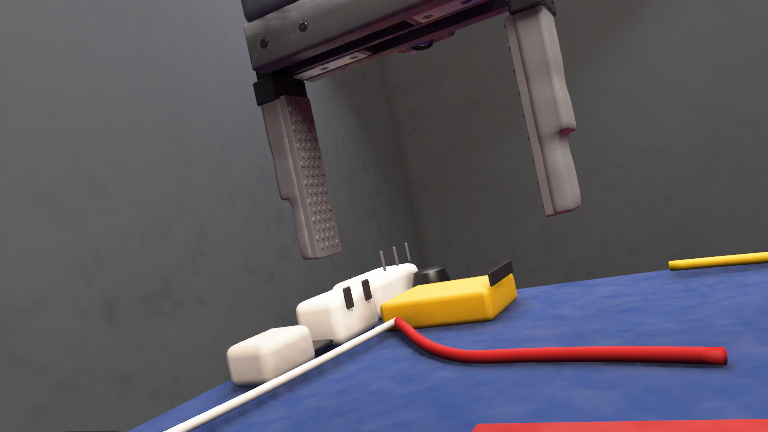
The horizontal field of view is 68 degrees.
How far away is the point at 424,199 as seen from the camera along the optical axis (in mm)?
2440

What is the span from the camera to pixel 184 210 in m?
1.37

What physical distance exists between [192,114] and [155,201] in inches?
10.69

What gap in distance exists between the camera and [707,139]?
1.94 m

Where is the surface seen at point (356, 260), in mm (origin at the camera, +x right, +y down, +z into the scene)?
(-96, 155, 1993)

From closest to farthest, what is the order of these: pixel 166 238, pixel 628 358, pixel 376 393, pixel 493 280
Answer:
pixel 628 358 < pixel 376 393 < pixel 493 280 < pixel 166 238

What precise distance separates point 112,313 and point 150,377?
0.527ft

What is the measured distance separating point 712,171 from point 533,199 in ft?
2.00

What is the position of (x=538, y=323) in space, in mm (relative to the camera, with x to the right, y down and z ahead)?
(211, 147, 781)

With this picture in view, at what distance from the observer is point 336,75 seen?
211.5 centimetres

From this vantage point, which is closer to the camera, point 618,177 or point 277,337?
point 277,337

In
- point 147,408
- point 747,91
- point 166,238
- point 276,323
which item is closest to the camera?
point 147,408

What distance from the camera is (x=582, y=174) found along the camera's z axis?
7.000 ft

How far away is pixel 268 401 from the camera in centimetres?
68.8

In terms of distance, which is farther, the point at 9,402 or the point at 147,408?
the point at 147,408

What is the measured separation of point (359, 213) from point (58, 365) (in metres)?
1.18

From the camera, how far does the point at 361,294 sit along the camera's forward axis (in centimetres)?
95.8

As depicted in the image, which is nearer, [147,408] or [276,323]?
[147,408]

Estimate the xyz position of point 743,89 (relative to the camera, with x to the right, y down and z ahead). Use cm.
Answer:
(117.7, -41.4, 187.5)

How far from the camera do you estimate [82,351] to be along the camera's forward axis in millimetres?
1085

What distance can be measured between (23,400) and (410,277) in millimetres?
721

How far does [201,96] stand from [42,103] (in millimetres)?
432

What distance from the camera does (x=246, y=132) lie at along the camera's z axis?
1615 millimetres
